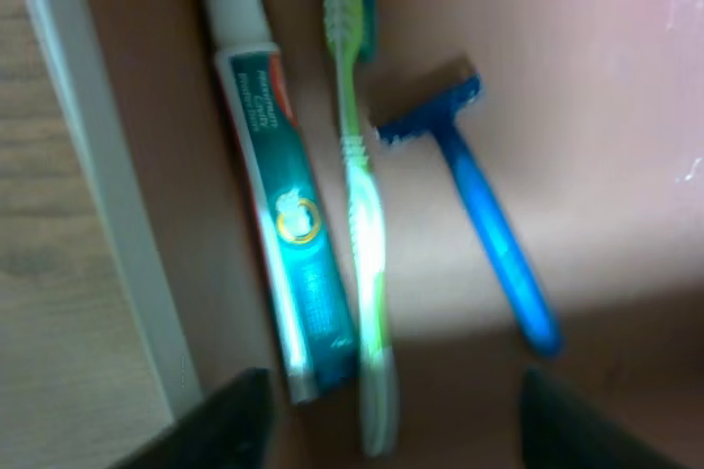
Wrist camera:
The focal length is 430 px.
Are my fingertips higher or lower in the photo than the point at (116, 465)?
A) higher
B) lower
A
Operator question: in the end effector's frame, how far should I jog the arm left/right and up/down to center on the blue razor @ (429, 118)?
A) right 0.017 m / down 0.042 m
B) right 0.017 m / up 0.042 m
B
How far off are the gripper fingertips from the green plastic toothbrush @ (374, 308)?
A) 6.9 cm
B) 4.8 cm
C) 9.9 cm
A
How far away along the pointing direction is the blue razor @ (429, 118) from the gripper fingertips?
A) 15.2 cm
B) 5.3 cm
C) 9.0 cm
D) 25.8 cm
C
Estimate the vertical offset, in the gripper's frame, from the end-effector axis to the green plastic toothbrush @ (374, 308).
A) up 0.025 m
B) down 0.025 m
B
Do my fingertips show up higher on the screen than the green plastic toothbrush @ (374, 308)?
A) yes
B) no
B
